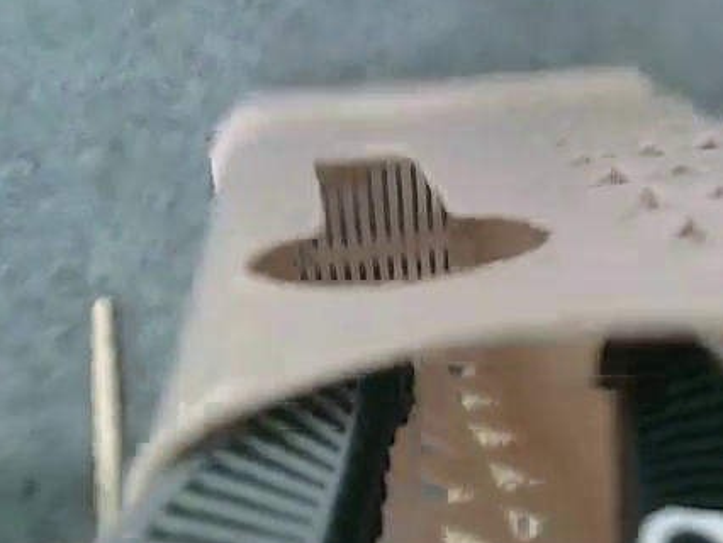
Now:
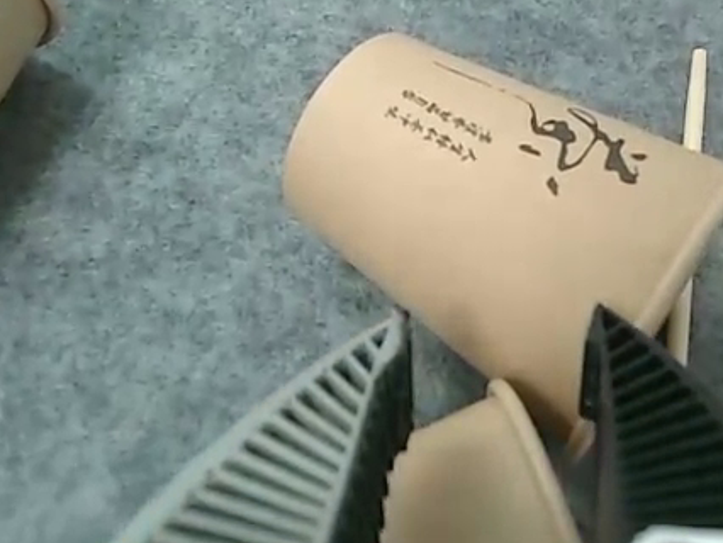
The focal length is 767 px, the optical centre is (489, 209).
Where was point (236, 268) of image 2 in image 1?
out of view
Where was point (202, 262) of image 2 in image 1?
out of view
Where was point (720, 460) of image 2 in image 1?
on the gripper
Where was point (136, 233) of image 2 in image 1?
out of view
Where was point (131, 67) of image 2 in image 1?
out of view
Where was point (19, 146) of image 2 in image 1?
out of view
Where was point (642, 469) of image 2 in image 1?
on the gripper
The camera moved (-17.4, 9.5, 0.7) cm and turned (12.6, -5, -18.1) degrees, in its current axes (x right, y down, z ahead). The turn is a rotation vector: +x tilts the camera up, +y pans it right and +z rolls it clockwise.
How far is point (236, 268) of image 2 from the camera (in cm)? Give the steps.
In image 1: out of view, so can't triangulate
Depth ≈ 20.5 cm
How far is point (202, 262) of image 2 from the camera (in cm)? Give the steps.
In image 1: out of view, so can't triangulate
Depth ≈ 20.5 cm
